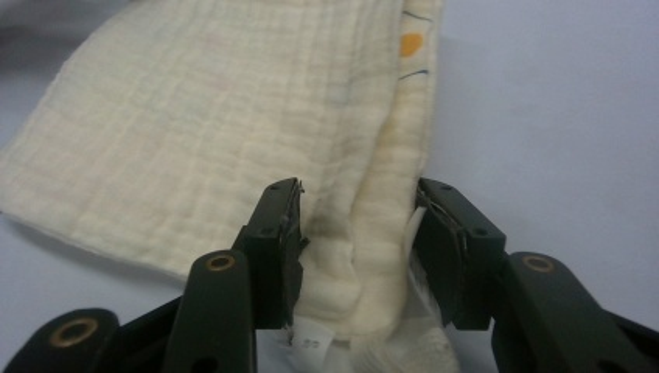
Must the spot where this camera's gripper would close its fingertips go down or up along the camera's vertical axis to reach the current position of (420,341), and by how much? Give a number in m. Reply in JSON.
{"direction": "down", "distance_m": 0.031}

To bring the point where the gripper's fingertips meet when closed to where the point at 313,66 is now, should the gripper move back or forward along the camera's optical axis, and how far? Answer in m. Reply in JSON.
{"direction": "forward", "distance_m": 0.034}

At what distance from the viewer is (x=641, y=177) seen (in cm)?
11.4

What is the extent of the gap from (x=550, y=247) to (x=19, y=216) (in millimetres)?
177

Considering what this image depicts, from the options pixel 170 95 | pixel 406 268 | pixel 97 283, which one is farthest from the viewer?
pixel 170 95

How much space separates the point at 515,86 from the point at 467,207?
8.5 centimetres

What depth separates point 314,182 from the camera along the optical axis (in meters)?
0.11

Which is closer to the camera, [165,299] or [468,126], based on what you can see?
[165,299]

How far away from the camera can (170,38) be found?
16.7cm

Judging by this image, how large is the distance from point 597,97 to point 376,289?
0.392 feet

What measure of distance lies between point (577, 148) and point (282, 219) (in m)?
0.11

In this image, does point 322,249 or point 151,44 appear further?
point 151,44

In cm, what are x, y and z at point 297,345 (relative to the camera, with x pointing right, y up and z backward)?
(-0.8, -3.9, -8.2)

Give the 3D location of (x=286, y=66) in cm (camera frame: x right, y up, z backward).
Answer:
(-1.9, 5.3, -15.0)

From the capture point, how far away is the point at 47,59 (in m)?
0.18

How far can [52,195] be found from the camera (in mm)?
119

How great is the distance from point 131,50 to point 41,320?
0.12 metres

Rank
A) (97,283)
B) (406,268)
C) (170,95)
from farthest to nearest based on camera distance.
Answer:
(170,95), (97,283), (406,268)

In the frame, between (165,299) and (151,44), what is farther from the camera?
(151,44)

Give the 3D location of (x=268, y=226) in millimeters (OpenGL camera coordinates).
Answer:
(-13, -9, -74)

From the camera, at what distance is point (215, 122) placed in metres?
0.14

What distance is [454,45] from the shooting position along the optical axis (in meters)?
0.15

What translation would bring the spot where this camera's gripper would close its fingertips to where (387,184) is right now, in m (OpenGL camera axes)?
(0.007, 0.007, 0.018)

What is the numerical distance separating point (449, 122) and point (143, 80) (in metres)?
0.14

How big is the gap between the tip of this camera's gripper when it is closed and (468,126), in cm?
5.7

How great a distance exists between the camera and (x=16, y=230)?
0.401 ft

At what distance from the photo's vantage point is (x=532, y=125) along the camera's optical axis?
5.03 inches
